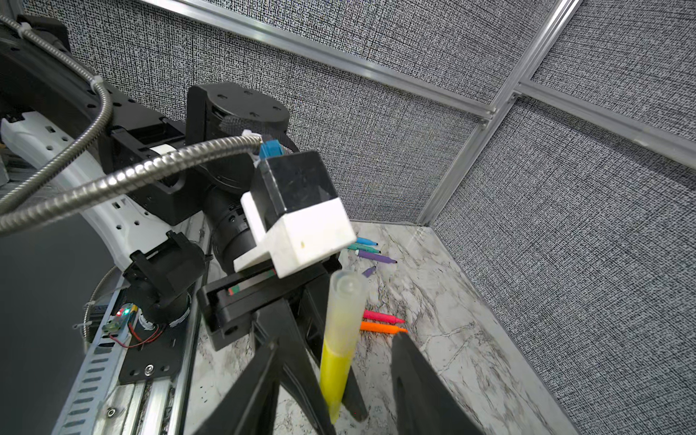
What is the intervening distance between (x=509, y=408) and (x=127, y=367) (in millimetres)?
662

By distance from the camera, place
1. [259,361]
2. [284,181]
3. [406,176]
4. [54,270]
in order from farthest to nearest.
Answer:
[406,176] > [54,270] > [284,181] > [259,361]

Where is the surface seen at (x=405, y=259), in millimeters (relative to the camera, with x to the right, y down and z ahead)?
(191, 130, 707)

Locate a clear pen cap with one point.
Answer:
(346, 301)

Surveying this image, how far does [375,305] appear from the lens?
559 mm

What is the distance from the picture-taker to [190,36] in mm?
470

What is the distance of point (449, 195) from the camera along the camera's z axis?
0.857 meters

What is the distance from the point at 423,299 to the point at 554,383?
32.6 centimetres

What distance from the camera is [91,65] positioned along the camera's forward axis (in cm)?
46.1

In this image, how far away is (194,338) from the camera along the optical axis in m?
0.401

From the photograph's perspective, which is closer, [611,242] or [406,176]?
[611,242]

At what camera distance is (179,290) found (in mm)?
333

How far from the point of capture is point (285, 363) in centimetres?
13.5

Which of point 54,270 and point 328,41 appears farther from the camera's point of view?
point 328,41

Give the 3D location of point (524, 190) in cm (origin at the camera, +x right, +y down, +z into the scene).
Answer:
(51.0, -5.4, 66.8)

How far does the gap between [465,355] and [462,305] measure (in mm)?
139

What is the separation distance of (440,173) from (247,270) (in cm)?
82.0

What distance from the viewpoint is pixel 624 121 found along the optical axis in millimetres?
492
